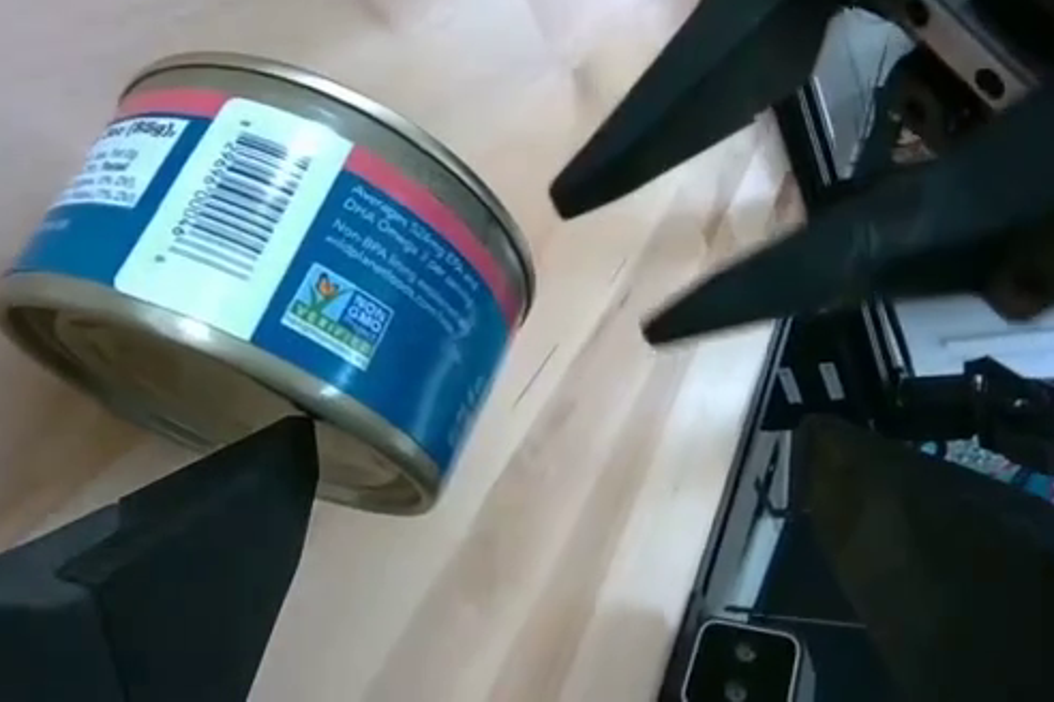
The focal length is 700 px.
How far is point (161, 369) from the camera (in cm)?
12.5
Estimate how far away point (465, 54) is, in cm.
25.1
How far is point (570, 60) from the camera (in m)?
0.311
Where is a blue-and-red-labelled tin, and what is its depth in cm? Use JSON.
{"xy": [270, 270], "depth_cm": 9.1}
